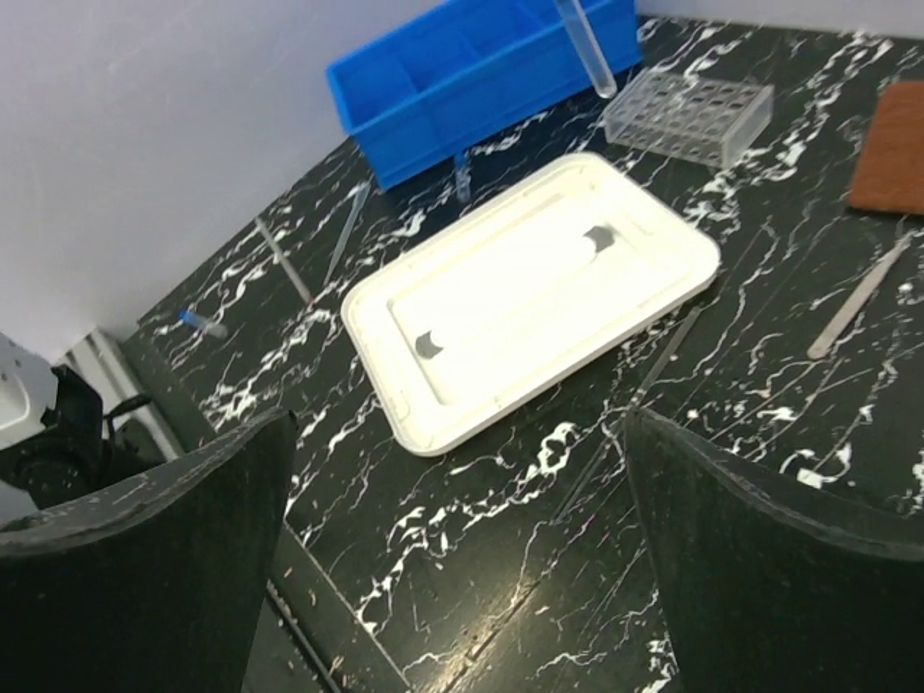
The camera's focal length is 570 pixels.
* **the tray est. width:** 12 in.
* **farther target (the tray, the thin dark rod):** The tray.
